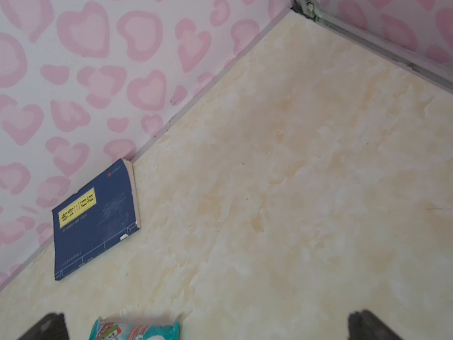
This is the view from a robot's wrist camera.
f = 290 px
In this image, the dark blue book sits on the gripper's left.
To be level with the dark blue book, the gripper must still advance 34 cm.
